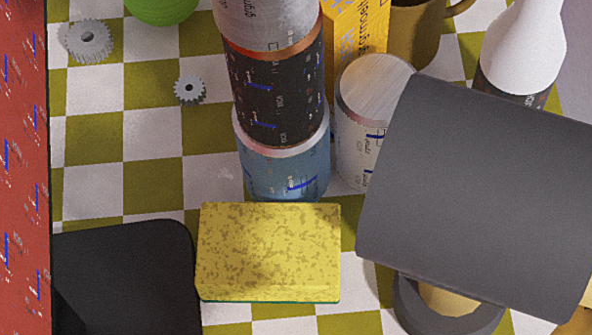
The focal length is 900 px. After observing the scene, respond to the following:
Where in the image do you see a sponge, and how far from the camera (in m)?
[269, 252], 0.701 m

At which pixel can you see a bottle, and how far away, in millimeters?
(528, 33), 623 millimeters

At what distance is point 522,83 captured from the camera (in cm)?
65.6

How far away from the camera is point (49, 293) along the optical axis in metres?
0.58

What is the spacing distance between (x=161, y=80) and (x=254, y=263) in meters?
0.22

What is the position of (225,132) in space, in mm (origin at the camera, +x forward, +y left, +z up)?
(797, 62, 31)

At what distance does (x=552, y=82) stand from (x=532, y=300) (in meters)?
0.41

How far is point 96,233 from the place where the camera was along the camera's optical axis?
74.7 centimetres

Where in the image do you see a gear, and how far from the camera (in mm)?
[86, 34], 838 mm

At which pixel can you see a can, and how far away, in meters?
[365, 112], 0.659 meters

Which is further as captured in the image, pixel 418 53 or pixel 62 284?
pixel 418 53

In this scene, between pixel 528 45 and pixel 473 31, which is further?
pixel 473 31

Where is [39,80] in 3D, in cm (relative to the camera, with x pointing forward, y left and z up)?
(63.9, 18.0, 6.1)

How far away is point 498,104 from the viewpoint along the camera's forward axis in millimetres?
297

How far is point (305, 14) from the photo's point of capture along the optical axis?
0.53m

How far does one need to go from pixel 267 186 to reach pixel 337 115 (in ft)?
0.27

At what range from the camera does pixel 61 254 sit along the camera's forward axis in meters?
0.74

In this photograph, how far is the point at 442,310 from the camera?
669 mm

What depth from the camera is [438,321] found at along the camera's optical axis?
676mm

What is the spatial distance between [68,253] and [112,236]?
3.8 centimetres
